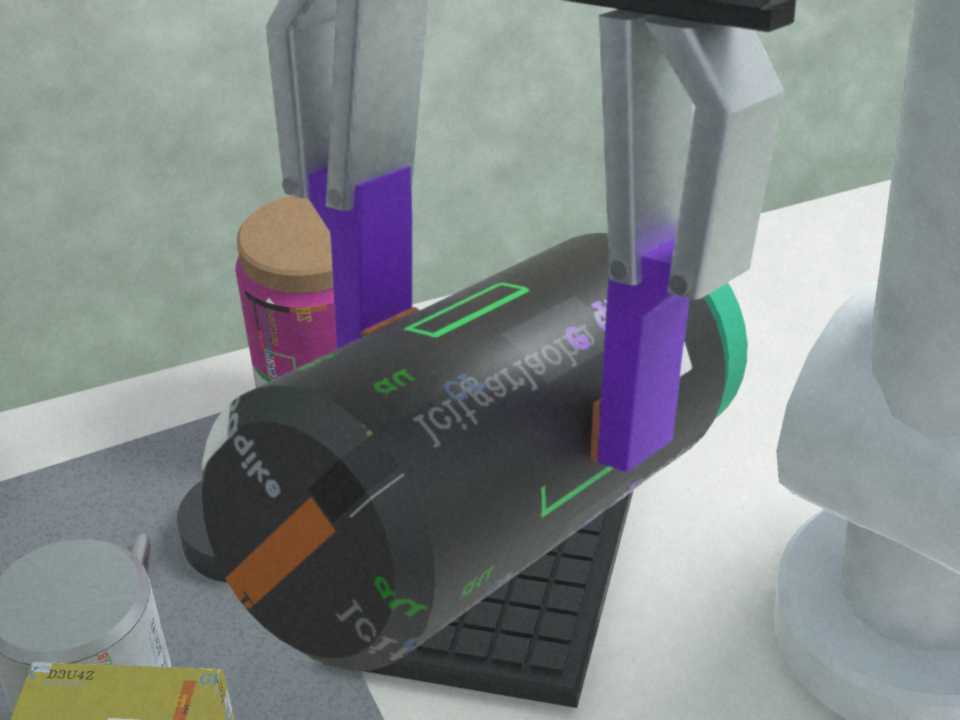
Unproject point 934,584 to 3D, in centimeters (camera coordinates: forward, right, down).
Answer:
(74.3, 20.6, 10.2)

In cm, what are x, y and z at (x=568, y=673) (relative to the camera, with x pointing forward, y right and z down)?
(79.7, 4.3, 15.2)

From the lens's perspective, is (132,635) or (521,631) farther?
(521,631)

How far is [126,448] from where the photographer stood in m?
0.96

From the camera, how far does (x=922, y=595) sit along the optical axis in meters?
0.75

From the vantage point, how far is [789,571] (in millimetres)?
814

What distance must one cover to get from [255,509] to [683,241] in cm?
10.9

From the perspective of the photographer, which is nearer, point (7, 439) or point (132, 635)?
point (132, 635)

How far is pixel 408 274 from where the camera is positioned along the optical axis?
426mm

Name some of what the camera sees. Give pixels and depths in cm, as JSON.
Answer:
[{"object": "jar", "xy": [437, 456], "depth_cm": 34.6}]

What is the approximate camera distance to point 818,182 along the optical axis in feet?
4.91

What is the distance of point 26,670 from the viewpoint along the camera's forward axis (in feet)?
2.30

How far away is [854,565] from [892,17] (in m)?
0.77

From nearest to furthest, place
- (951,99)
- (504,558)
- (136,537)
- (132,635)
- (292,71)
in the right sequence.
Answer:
1. (504,558)
2. (292,71)
3. (951,99)
4. (132,635)
5. (136,537)

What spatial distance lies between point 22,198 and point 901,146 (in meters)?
0.77

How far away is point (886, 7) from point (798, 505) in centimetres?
65.6

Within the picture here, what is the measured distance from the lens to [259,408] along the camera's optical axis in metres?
0.35

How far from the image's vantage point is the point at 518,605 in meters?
0.83
